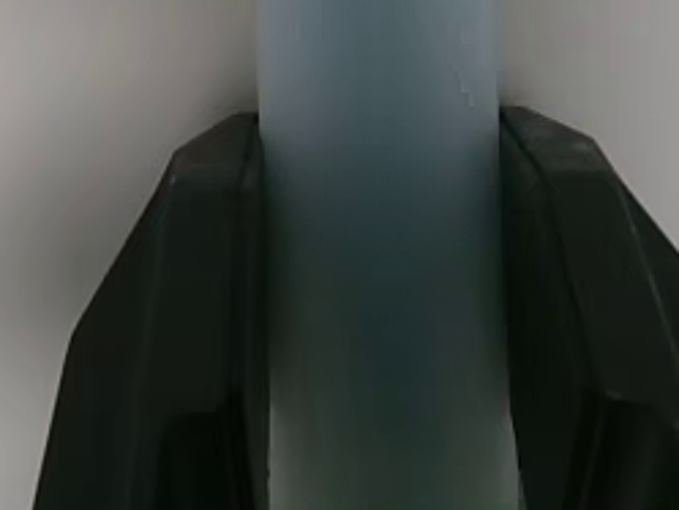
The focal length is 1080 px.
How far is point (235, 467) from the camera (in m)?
0.082
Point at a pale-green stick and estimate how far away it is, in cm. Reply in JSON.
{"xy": [374, 135], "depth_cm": 10.7}
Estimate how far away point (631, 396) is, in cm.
7.8
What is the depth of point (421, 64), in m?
0.107
